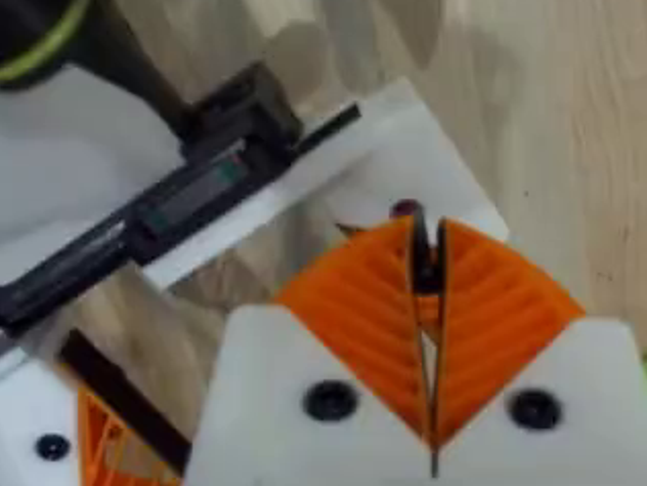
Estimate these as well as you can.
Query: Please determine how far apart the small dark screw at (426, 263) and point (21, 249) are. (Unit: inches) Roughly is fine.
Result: I get 4 inches.
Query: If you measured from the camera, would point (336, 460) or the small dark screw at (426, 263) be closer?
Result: Point (336, 460) is the nearer one.
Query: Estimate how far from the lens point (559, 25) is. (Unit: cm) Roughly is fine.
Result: Looks like 36 centimeters.
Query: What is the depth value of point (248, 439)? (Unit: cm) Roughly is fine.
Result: 13 centimeters, roughly.
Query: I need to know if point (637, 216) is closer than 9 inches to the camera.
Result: No
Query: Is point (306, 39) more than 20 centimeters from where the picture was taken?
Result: Yes
